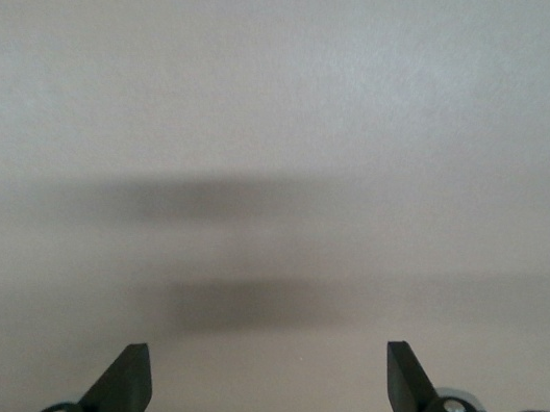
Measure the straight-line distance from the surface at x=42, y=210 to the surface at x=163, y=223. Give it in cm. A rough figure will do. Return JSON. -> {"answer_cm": 8}
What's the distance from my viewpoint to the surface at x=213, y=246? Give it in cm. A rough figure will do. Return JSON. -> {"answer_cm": 27}
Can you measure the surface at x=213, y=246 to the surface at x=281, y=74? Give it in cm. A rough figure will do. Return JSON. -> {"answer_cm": 12}
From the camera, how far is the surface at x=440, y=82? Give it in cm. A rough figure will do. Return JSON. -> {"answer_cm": 24}
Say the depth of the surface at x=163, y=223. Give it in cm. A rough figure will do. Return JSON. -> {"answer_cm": 27}
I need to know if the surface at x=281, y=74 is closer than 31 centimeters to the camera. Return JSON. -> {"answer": true}
